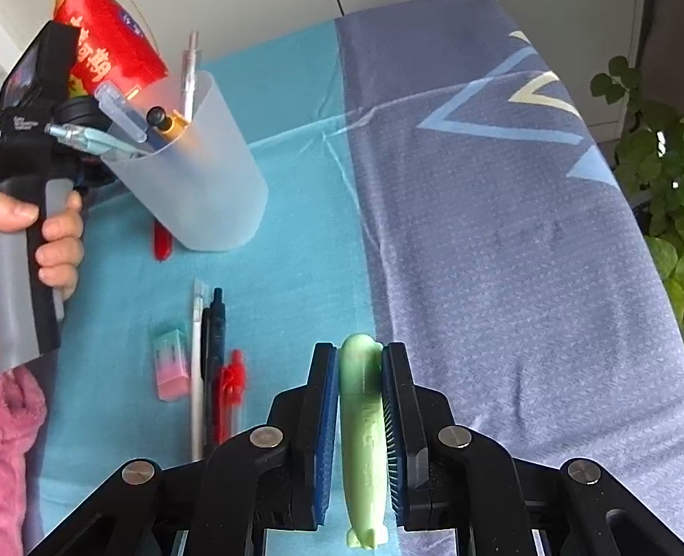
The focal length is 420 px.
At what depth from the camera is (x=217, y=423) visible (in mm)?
207

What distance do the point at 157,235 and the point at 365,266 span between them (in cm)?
16.5

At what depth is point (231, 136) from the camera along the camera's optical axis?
0.754 ft

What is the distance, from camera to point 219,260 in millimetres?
265

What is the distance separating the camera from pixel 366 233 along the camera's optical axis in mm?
240

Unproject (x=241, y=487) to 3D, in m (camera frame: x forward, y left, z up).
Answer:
(0.066, 0.018, -0.037)

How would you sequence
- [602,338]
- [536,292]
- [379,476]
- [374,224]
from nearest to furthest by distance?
[379,476]
[602,338]
[536,292]
[374,224]

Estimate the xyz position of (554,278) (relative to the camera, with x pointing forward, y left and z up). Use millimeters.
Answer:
(193, -106, -2)

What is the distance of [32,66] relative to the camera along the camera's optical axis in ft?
0.591

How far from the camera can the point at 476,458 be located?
73 mm

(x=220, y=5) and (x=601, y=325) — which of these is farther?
(x=220, y=5)

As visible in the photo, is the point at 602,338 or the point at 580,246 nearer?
the point at 602,338

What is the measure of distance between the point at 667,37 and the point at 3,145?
3.040 ft

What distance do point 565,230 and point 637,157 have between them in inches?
13.76

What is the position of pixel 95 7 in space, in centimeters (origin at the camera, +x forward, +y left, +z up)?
(26.3, 21.8, 22.6)

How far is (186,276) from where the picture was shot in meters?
0.268

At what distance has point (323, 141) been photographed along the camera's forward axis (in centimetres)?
28.6

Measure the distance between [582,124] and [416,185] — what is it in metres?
0.121

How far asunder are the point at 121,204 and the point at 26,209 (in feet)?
0.530

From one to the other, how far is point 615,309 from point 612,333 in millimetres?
13

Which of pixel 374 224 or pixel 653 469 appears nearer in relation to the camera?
pixel 653 469

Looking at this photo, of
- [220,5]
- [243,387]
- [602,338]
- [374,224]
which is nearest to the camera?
[602,338]

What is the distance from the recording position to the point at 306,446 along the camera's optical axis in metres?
0.079
